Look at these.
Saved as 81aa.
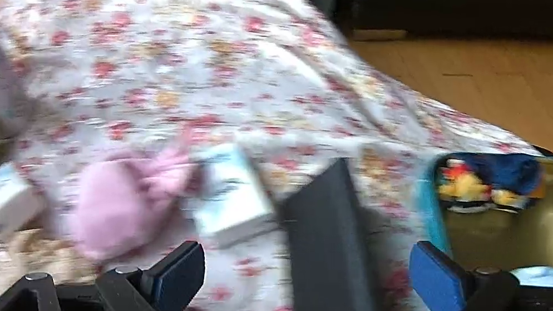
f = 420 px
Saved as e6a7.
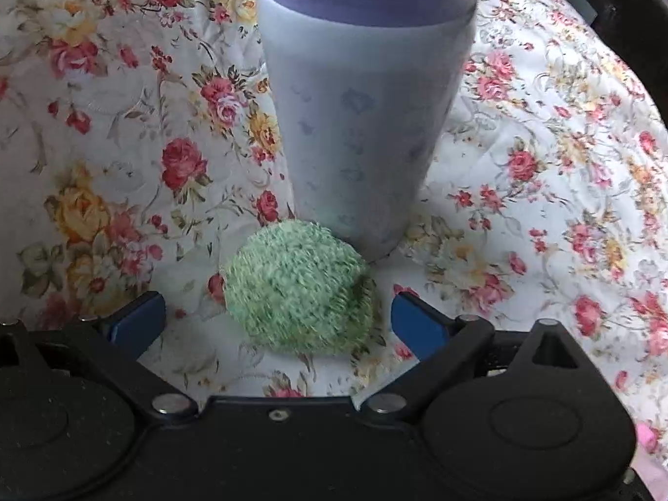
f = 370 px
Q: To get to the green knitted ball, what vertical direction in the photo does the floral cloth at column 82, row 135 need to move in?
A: down
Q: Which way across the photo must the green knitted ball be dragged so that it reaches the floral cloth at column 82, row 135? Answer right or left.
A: left
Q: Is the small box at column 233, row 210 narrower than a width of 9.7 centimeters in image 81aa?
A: yes
